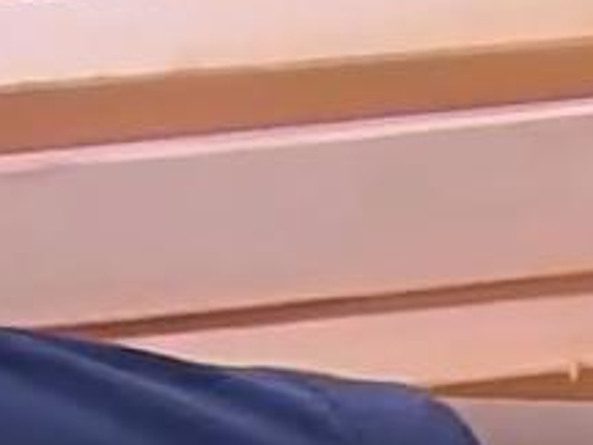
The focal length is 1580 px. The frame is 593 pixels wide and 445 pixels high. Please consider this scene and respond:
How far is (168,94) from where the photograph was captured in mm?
496

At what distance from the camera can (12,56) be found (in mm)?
498

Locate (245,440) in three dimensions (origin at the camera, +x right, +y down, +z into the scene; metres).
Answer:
(-0.008, 0.037, 0.277)

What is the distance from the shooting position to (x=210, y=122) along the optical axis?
500mm

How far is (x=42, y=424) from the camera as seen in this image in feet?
0.868

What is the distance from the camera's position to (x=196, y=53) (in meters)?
0.496

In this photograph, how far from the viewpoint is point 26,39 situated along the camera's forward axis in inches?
19.79

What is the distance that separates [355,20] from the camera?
49.6 centimetres

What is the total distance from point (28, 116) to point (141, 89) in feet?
0.116

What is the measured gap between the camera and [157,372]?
0.936 feet

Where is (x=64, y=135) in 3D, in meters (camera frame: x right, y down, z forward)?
(-0.072, -0.027, 0.505)

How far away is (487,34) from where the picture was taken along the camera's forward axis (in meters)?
0.491

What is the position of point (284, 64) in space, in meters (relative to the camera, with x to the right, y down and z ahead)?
(-0.004, -0.049, 0.491)
